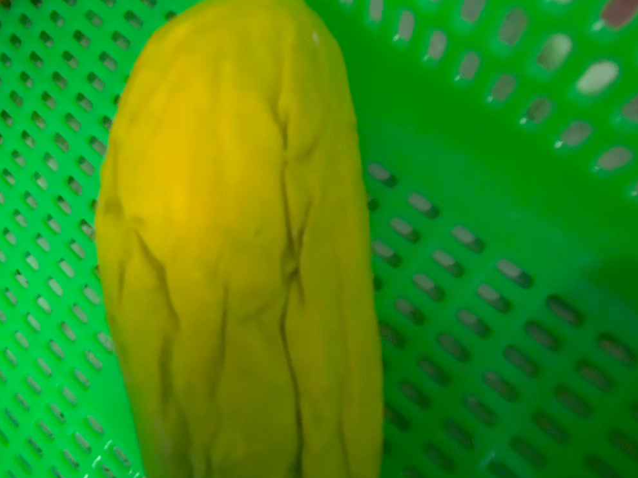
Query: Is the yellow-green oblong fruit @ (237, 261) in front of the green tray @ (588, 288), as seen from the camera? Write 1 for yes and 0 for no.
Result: 1
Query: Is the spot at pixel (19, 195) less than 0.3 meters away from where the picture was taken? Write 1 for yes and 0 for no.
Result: 1
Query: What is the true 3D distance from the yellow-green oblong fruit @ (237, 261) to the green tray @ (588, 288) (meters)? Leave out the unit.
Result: 0.075
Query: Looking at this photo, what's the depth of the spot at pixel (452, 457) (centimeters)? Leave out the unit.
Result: 10.0
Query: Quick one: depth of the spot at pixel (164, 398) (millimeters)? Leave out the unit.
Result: 62
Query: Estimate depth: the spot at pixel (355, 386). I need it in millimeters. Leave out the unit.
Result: 69
